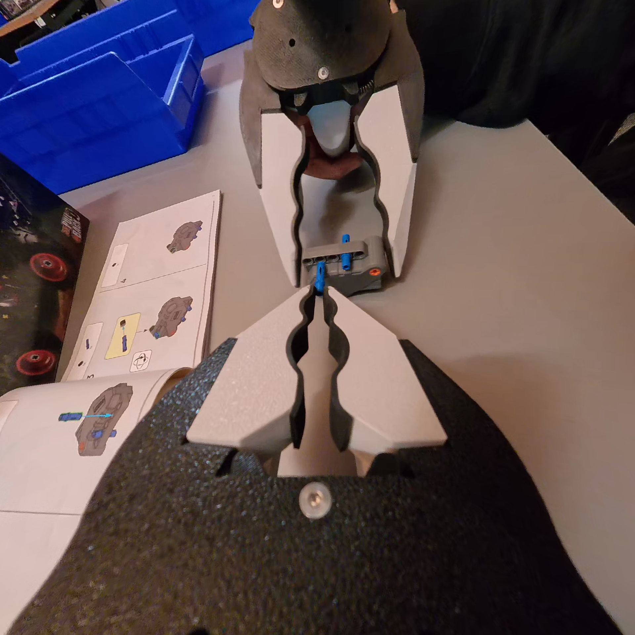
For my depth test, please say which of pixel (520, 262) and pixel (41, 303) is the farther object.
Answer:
pixel (41, 303)
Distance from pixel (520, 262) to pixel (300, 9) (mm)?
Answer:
188 mm
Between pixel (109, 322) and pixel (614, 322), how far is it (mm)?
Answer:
351 mm
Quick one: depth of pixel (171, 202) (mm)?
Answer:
296 mm
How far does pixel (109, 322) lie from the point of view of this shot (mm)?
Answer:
233 mm
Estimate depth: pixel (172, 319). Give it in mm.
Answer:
216 mm
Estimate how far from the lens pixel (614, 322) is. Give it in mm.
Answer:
141 mm
